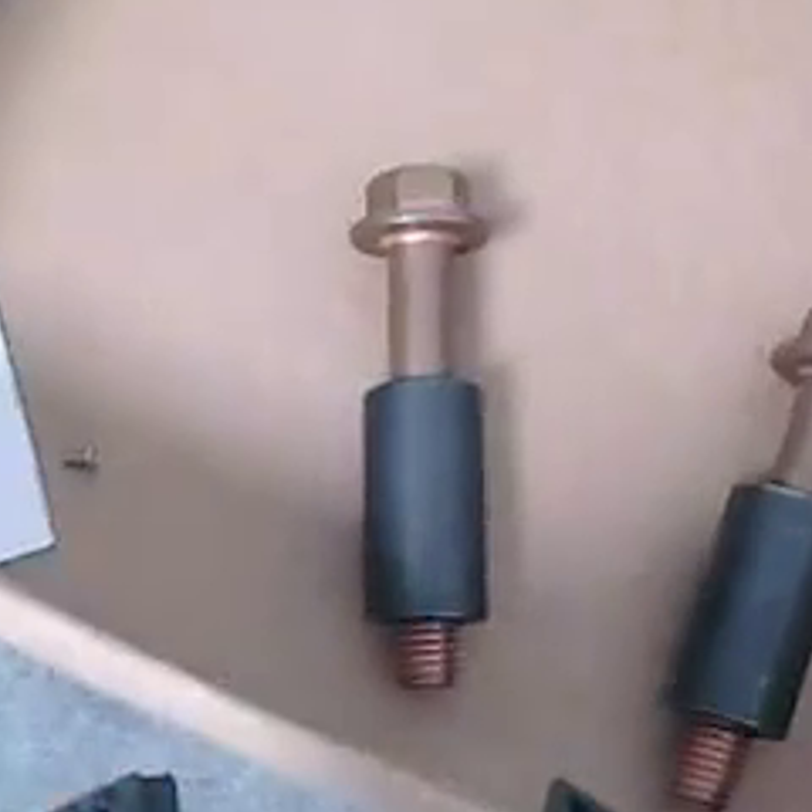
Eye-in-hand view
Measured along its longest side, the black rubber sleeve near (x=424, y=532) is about 3.5 cm.
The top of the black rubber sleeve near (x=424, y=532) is 1.6 cm above the floor.
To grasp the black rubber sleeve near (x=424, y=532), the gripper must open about 1.7 cm.
